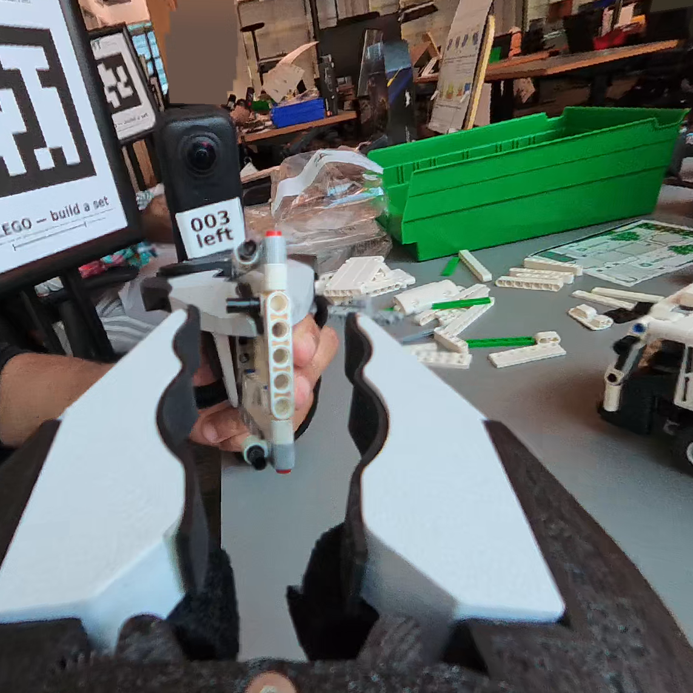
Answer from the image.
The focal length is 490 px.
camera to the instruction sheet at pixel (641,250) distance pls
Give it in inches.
20.2 inches

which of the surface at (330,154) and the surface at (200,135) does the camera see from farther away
the surface at (330,154)

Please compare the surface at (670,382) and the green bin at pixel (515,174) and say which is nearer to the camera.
the surface at (670,382)

